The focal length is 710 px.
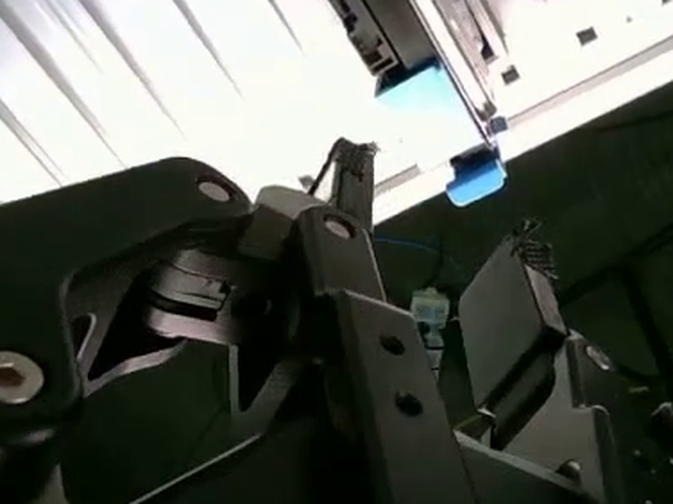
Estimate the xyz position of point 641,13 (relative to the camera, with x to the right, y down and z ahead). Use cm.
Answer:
(14.2, -11.1, 32.2)

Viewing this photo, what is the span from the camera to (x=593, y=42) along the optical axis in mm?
331

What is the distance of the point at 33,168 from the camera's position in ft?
1.31

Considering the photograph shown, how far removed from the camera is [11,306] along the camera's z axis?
74mm

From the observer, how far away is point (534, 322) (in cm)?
12.9

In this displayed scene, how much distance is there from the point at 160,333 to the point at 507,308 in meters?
0.07

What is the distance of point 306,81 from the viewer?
357mm

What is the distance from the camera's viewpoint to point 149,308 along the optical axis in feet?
0.34

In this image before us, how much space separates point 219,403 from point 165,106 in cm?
132.8

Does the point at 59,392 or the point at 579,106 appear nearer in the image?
the point at 59,392

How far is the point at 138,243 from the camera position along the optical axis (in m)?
0.09

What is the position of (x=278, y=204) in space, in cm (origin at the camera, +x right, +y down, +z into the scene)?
(-0.9, -0.8, 11.9)

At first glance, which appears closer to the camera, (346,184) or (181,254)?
(181,254)

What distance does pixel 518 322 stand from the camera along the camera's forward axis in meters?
0.13

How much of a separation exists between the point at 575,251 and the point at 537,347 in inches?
48.47

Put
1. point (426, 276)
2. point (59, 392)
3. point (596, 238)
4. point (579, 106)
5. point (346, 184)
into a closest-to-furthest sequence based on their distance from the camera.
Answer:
point (59, 392) → point (346, 184) → point (579, 106) → point (596, 238) → point (426, 276)

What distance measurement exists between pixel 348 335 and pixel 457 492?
0.03 m

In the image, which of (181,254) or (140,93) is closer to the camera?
(181,254)

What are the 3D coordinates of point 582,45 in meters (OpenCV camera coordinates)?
(0.117, -0.098, 0.333)

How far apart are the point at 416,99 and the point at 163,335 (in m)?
0.11

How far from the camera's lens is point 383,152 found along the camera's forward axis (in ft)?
1.23

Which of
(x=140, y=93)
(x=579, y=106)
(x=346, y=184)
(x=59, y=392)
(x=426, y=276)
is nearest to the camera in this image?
(x=59, y=392)

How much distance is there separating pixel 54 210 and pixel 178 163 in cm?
2.4
